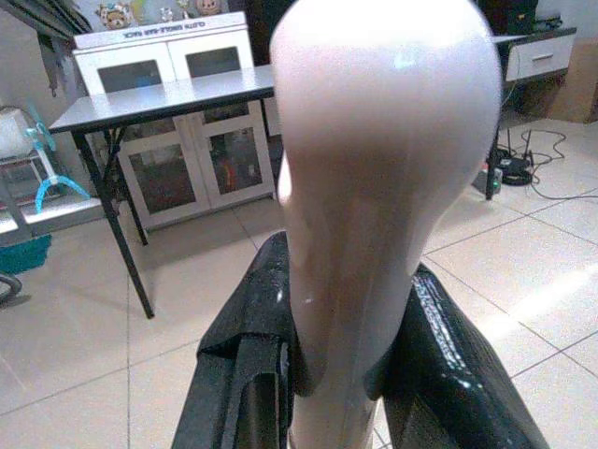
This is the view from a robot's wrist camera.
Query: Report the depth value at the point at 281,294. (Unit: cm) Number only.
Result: 6.5
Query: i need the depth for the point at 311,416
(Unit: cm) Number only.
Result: 7.6
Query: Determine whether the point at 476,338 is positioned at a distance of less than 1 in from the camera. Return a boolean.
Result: False
